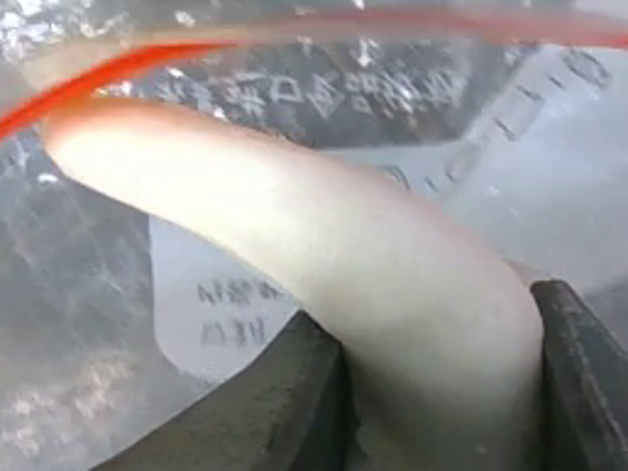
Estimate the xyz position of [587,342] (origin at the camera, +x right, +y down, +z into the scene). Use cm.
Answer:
(2.9, 1.2, 11.1)

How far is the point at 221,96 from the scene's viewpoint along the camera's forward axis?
0.22 m

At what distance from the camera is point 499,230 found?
0.23 m

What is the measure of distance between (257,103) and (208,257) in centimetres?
3.5

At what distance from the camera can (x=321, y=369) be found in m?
0.11

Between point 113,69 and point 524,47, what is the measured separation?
0.285 ft

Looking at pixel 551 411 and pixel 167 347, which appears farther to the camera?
pixel 167 347

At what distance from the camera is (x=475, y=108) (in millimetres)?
227

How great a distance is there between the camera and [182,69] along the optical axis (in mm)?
223

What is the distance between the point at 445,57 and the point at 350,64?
0.068ft

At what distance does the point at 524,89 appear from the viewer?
227mm

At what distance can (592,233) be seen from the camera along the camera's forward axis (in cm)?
23.5

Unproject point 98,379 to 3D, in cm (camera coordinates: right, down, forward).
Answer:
(-4.5, 3.0, 23.5)

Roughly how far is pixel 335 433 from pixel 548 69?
14.2 centimetres

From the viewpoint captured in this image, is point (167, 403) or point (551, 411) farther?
point (167, 403)

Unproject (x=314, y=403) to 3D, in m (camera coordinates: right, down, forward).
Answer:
(0.000, 0.015, 0.099)

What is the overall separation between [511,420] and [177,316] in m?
0.12

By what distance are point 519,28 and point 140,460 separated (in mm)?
163

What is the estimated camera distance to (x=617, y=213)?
235 millimetres

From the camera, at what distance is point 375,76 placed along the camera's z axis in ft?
0.74
